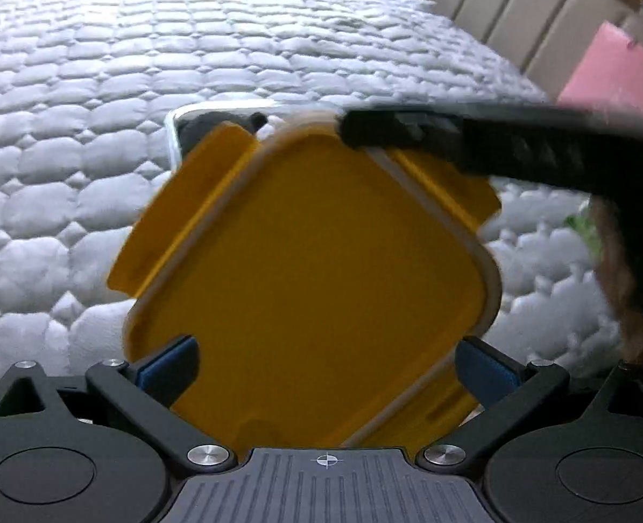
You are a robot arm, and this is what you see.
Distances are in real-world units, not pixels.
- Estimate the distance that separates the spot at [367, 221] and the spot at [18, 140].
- 39.9 centimeters
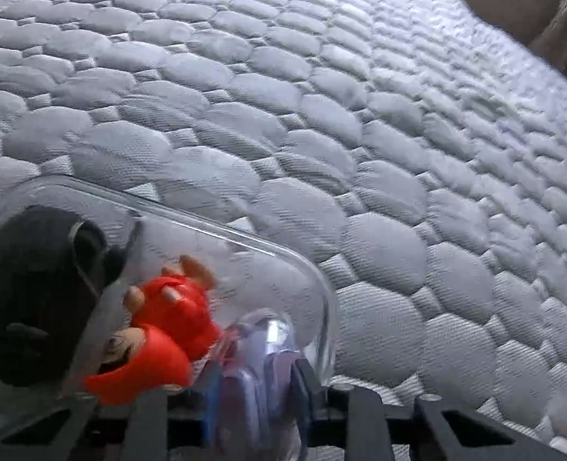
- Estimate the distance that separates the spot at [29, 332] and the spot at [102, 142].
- 18.5 centimeters
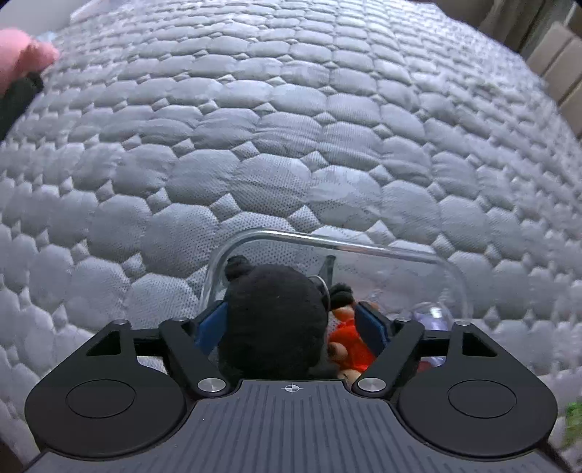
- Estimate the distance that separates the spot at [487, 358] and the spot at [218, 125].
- 31.5 centimeters
